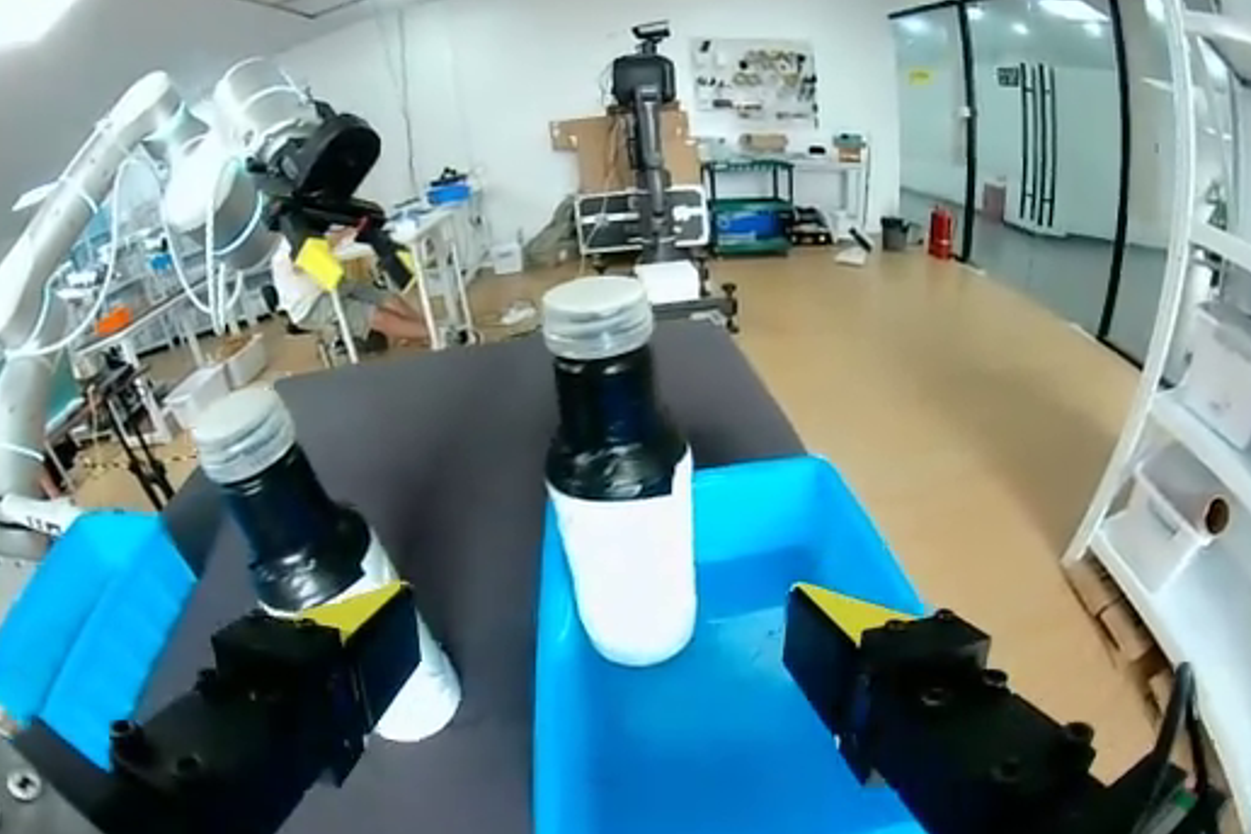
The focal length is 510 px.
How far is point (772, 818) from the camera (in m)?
0.172
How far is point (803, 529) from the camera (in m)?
0.307
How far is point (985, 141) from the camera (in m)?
2.713
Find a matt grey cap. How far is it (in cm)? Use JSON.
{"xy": [600, 318], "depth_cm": 17.5}
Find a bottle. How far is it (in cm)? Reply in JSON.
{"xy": [617, 464], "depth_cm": 19.6}
